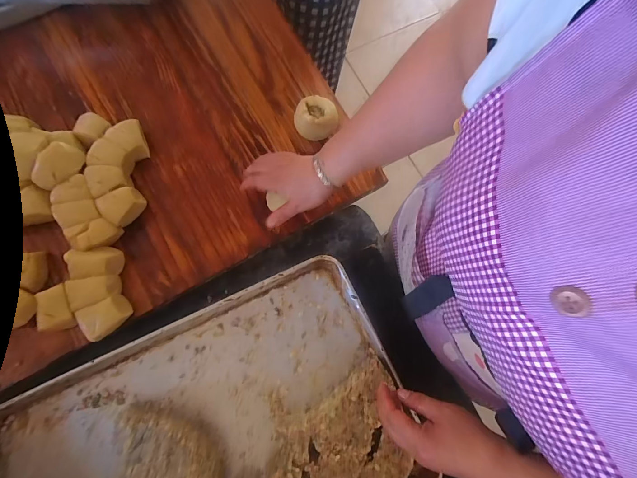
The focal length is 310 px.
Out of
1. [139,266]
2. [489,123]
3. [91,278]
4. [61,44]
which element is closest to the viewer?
[489,123]

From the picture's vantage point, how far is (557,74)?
15.7 cm

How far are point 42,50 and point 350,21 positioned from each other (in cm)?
67.1

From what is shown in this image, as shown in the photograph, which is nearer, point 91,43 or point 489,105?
point 489,105

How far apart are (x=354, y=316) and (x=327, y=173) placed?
262mm

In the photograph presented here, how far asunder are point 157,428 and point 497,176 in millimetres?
529

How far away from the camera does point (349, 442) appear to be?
0.462m

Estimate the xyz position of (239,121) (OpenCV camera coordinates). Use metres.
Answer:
(-0.146, -0.218, 0.568)

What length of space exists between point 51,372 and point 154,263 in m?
0.211

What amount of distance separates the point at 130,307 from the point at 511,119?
533 mm

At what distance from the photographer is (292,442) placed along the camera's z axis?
451 mm

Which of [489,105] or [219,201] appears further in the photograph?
[219,201]

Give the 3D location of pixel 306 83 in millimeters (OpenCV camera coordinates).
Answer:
(-24, -301, 594)

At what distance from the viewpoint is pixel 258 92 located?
0.580m

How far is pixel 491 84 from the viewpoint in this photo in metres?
0.200

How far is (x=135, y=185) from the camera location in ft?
1.725

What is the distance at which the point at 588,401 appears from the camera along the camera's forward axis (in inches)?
6.36

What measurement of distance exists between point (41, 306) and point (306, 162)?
43.2 centimetres

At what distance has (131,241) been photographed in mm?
517

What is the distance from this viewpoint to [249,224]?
52.5 centimetres

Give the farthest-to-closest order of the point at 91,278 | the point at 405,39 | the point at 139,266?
the point at 405,39 > the point at 139,266 > the point at 91,278

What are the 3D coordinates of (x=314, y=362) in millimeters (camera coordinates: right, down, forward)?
(-7, 212, 527)

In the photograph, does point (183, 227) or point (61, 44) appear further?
point (61, 44)
